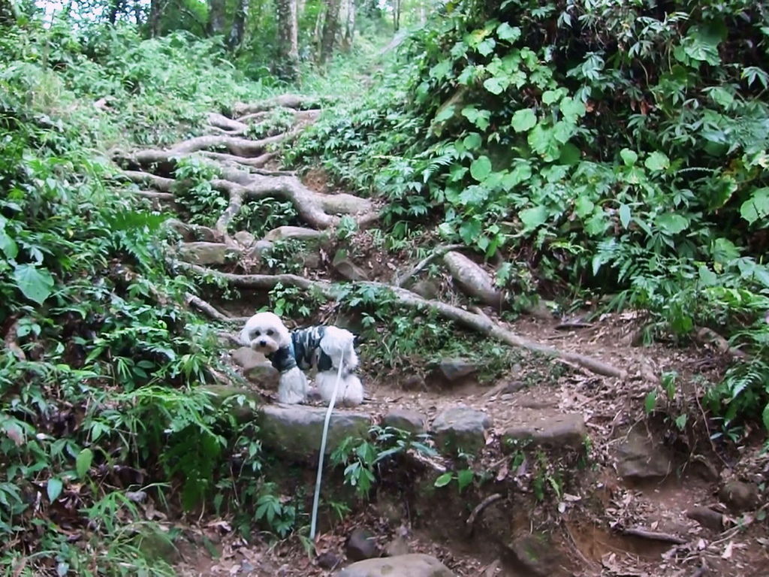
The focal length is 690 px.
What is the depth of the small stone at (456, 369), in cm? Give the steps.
Opposite edges: (438, 368), (478, 369)
Actual size ≈ 30.1 cm
Apparent size = √((478 − 438)² + (369 − 368)²) = 40 px
Depth = focal length × actual size / apparent size = 690 × 30.1 / 40 = 519.2 cm
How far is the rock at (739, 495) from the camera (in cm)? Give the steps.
Opposite edges: (718, 494), (758, 494)
Actual size ≈ 23.6 cm
Apparent size = 758 − 718 = 40 px
Depth = focal length × actual size / apparent size = 690 × 23.6 / 40 = 407.1 cm
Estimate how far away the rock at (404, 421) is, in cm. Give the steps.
Opposite edges: (381, 415), (426, 426)
Actual size ≈ 29.2 cm
Apparent size = √((426 − 381)² + (426 − 415)²) = 46 px
Depth = focal length × actual size / apparent size = 690 × 29.2 / 46 = 438.0 cm
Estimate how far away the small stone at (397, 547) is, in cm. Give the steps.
Opposite edges: (384, 548), (409, 547)
Actual size ≈ 14.7 cm
Apparent size = √((409 − 384)² + (548 − 547)²) = 25 px
Depth = focal length × actual size / apparent size = 690 × 14.7 / 25 = 405.7 cm
